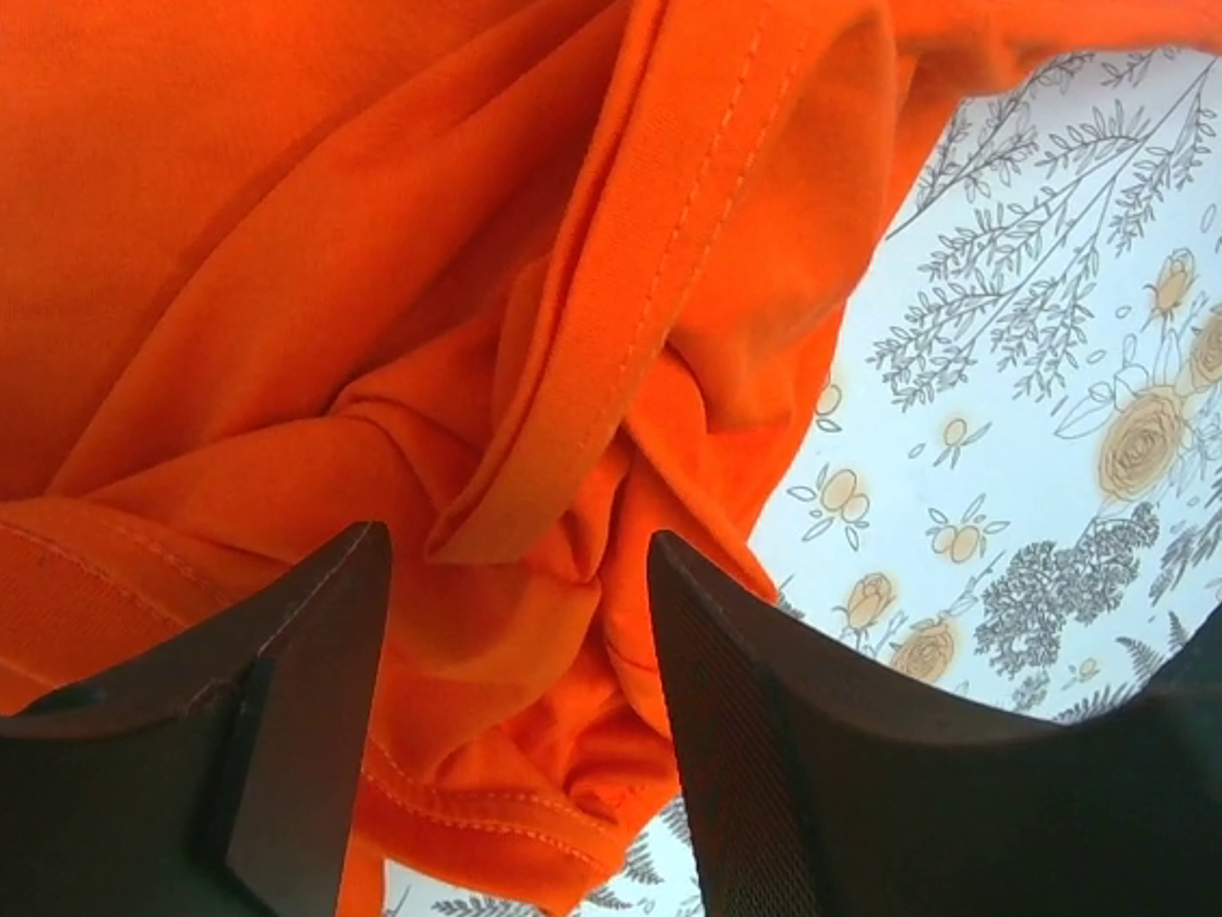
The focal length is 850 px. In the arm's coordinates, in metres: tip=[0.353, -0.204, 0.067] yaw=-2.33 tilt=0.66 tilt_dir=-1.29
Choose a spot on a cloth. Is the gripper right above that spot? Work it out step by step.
Cloth: at (466, 238)
Going straight down, the gripper lands at: (509, 543)
Offset right in the picture ≈ 0.003 m
Offset up in the picture ≈ 0.049 m
Picture right, in the arm's axes = (cos(yaw), sin(yaw)) = (cos(-2.33), sin(-2.33)) = (-0.688, -0.725)
Picture up, in the arm's axes = (-sin(yaw), cos(yaw)) = (0.725, -0.688)
Move = offset right × picture right + offset up × picture up = 0.003 × (-0.688, -0.725) + 0.049 × (0.725, -0.688) = (0.033, -0.036) m
Goal = tip + move = (0.353, -0.204) + (0.033, -0.036) = (0.386, -0.240) m
Length of the move = √(0.033² + (-0.036)²) = 0.049 m
Lined up (within 0.02 m)? 0.049 ≥ 0.02, so no
